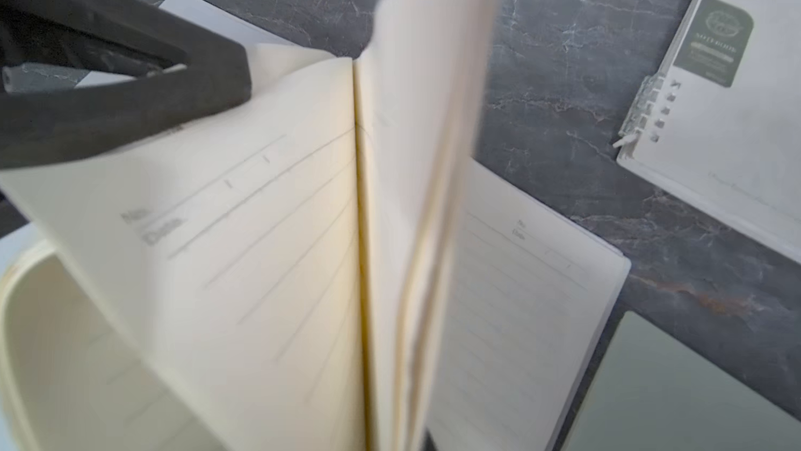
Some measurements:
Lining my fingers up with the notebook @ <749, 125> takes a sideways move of 22.3cm right.
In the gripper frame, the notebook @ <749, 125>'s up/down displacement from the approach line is 2.2cm up.
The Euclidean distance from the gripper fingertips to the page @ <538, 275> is 13.9cm.
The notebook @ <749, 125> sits 20.6cm from the camera.
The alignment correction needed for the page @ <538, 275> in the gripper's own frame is 9.7cm right and 4.1cm down.
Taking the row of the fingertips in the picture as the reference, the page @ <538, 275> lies above it.
